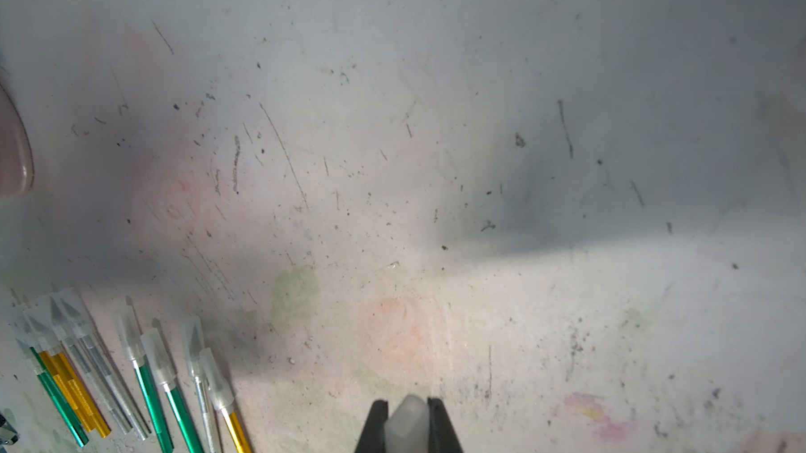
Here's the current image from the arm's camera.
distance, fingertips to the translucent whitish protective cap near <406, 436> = 0.7 in
